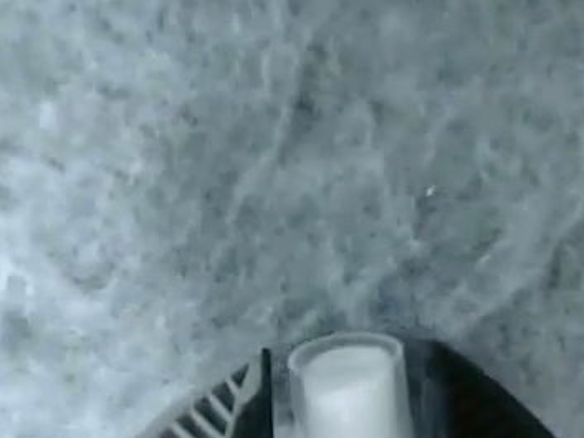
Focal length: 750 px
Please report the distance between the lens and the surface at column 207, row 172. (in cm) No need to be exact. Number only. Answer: 11
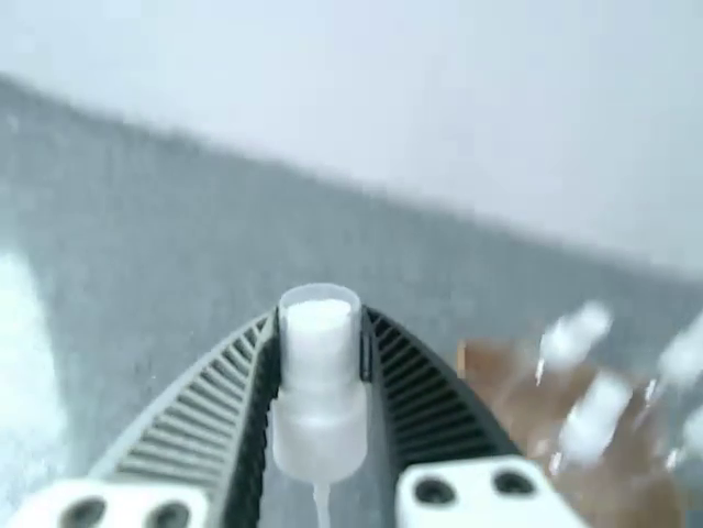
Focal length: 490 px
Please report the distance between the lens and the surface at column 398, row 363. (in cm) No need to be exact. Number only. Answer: 11
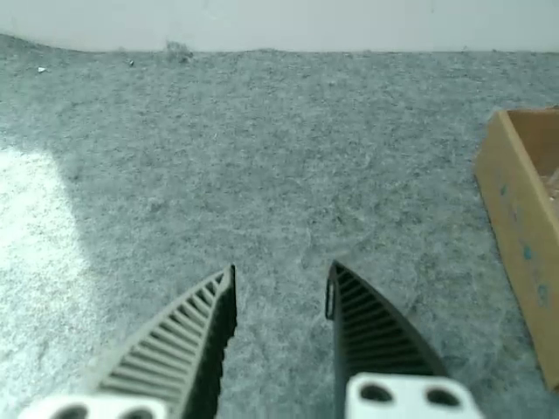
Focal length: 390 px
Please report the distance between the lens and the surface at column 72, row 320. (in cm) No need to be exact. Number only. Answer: 20
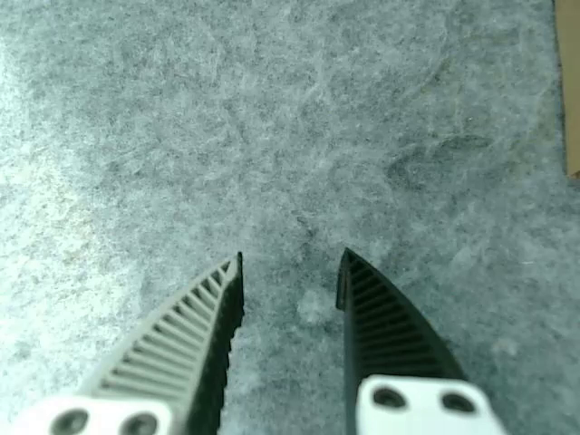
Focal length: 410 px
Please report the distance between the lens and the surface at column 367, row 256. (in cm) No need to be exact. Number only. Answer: 14
